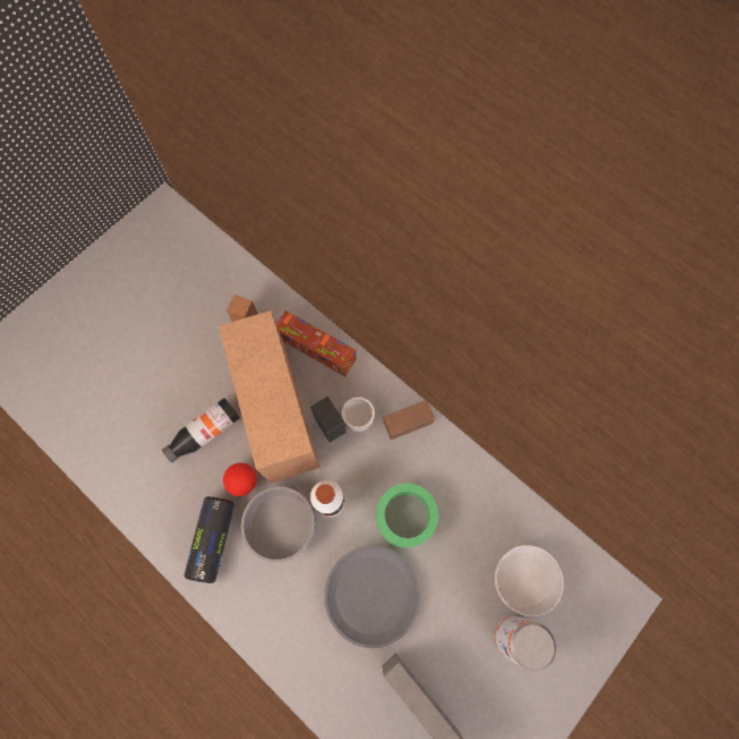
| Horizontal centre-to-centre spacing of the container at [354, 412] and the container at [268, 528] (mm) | 233 |
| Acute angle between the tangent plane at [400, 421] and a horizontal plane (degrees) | 1 |
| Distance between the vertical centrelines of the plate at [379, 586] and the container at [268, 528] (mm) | 192 |
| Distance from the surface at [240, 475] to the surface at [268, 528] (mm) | 108 |
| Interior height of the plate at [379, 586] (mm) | 12 |
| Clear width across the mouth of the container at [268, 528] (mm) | 112 |
